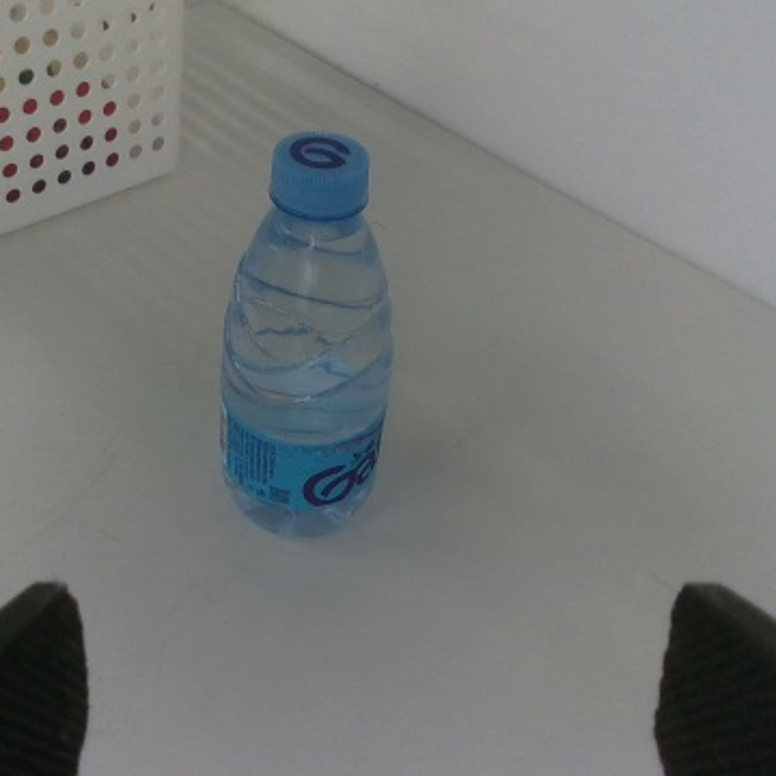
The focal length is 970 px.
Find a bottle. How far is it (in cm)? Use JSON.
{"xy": [307, 326], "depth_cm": 32.6}
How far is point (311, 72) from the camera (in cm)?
68.2
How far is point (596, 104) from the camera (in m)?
0.577
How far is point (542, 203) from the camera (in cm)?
58.5
